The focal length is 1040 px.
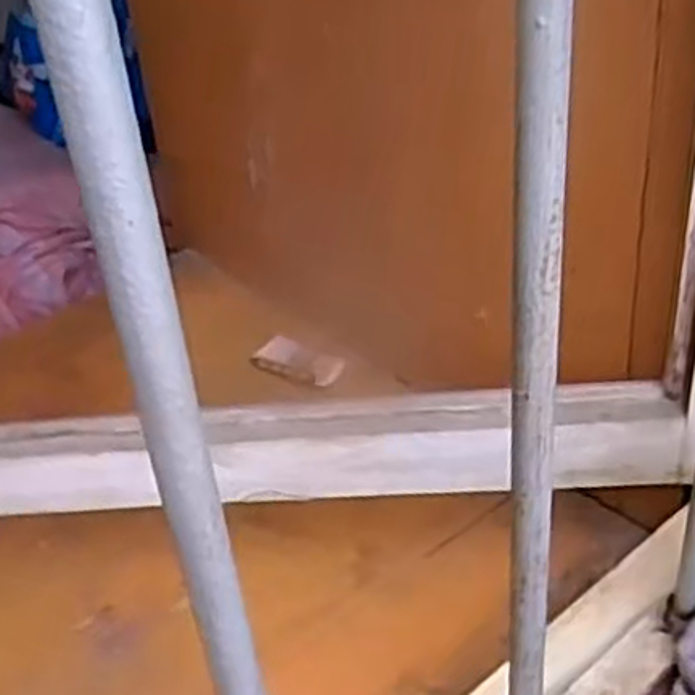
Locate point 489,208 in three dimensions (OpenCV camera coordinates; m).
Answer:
(0.084, -0.082, 0.620)

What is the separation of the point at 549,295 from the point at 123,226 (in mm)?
138

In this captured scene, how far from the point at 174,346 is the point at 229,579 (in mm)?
68

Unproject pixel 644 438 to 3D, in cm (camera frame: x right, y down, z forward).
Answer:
(15.1, 4.6, 53.8)

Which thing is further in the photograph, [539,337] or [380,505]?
[380,505]

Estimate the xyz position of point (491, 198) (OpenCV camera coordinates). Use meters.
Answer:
(0.084, -0.087, 0.617)

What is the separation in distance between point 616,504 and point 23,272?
2.907ft

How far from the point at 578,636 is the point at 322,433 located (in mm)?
160

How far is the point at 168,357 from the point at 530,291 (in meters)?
0.118

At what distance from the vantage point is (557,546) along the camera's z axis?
633 millimetres

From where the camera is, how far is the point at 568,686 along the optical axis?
45.6cm

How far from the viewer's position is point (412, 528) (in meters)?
0.637

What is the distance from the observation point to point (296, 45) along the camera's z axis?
2.229 feet

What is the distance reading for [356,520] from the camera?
24.74 inches

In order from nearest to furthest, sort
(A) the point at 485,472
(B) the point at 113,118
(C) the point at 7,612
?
(B) the point at 113,118
(A) the point at 485,472
(C) the point at 7,612

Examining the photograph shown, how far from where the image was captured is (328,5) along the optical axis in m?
0.638

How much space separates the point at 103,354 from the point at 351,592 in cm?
28.5

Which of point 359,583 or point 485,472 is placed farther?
point 359,583

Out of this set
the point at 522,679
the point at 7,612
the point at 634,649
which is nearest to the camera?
the point at 522,679

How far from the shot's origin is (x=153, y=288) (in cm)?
19.4

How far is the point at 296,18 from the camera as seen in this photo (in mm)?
666

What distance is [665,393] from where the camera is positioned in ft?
1.750

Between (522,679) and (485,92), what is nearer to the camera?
(522,679)
